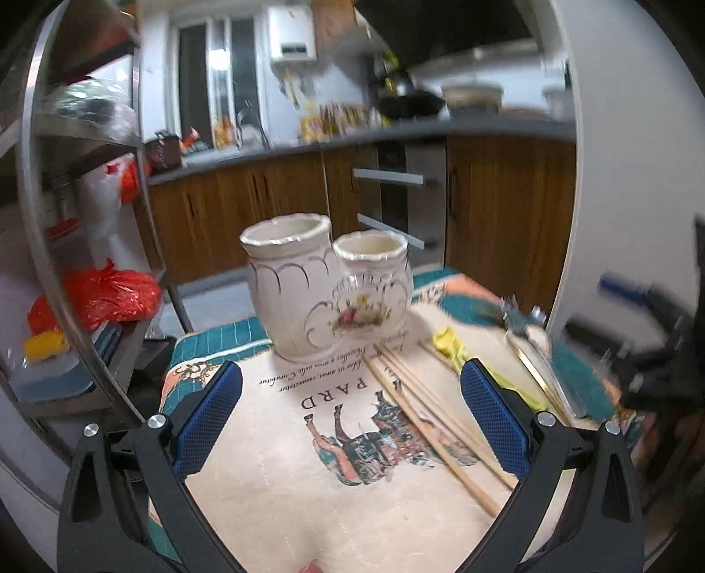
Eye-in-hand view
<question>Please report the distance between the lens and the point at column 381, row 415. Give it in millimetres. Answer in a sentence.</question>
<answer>Measured from the camera, the point at column 381, row 415 is 207 millimeters away.</answer>
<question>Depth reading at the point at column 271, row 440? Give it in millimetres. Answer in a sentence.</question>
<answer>From the look of it, the point at column 271, row 440 is 189 millimeters from the camera.</answer>
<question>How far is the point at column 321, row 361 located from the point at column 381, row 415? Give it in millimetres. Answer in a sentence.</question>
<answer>The segment joining the point at column 321, row 361 and the point at column 381, row 415 has a length of 91 millimeters.</answer>
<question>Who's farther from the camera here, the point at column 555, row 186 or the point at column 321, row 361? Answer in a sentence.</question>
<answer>Of the point at column 555, row 186 and the point at column 321, row 361, the more remote from the camera is the point at column 555, row 186.</answer>
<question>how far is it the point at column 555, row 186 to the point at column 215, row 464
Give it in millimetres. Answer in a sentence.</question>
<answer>The vector from the point at column 555, row 186 to the point at column 215, row 464 has a length of 663 millimeters.</answer>
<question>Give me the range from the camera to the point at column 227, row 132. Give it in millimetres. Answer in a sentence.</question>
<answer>Relative to the camera, the point at column 227, row 132 sits at a depth of 1655 millimeters.</answer>
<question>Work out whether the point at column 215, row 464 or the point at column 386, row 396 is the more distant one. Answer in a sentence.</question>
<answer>Of the point at column 215, row 464 and the point at column 386, row 396, the one sitting further away is the point at column 386, row 396.</answer>
